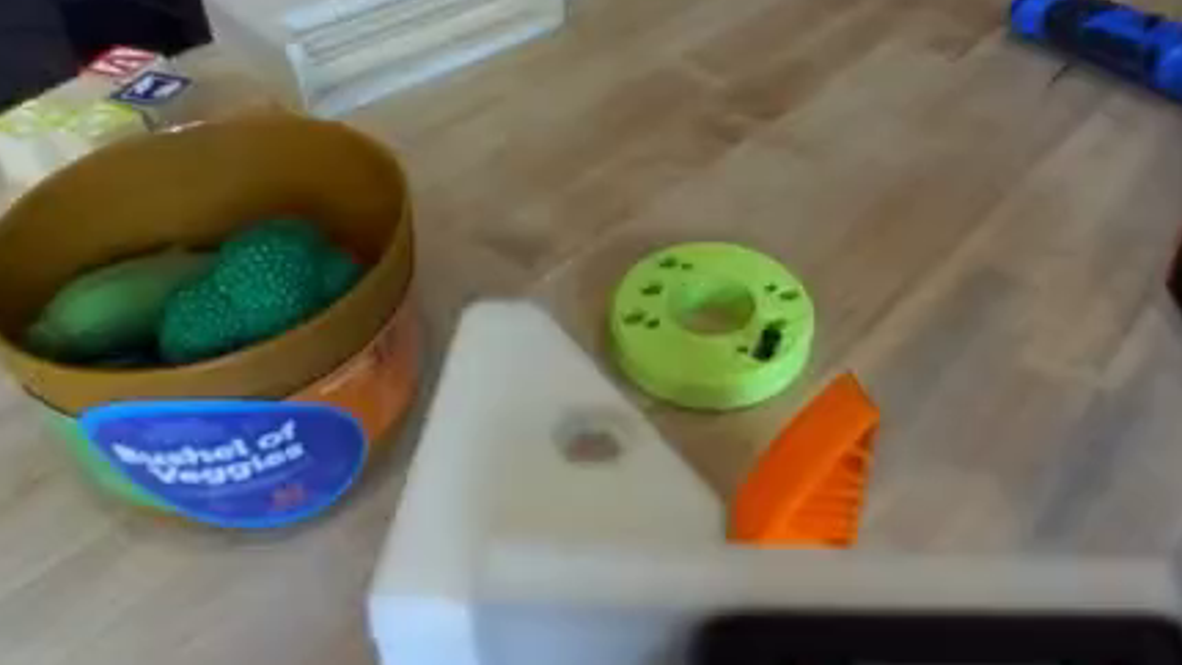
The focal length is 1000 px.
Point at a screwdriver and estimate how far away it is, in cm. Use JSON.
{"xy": [1164, 56], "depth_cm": 61.3}
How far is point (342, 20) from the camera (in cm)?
56.3
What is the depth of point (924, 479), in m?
0.388
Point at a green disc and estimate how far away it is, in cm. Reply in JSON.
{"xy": [713, 322], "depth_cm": 44.1}
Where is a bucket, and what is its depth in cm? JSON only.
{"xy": [199, 344], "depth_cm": 30.3}
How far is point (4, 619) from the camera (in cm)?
32.7
